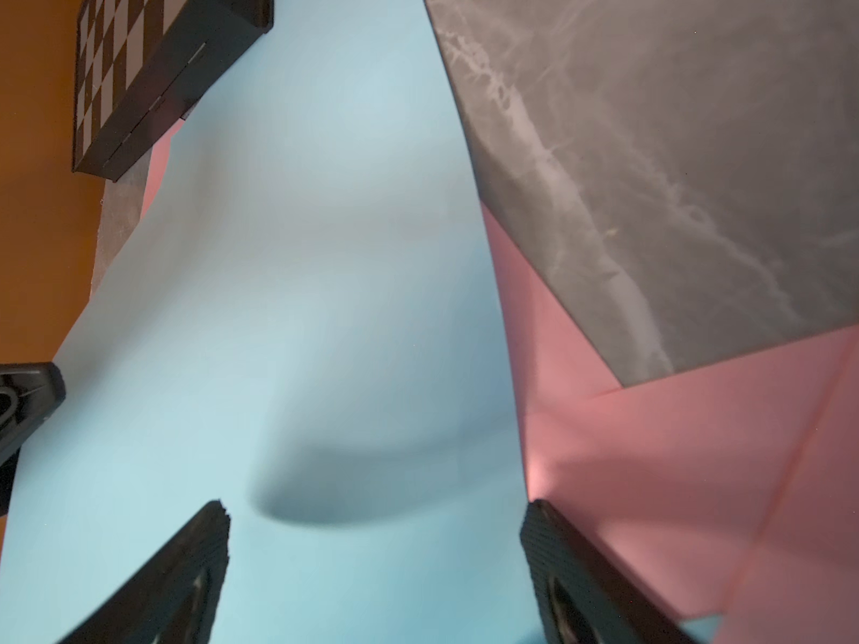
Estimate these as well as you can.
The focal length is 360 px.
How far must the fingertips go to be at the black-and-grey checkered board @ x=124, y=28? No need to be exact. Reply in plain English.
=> Measured from the fingertips, the black-and-grey checkered board is 13 inches away.
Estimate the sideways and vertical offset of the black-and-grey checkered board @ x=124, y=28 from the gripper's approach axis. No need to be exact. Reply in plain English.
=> The in-plane displacement from the gripper axis to the black-and-grey checkered board @ x=124, y=28 amounts to 7 inches left and 6 inches up.
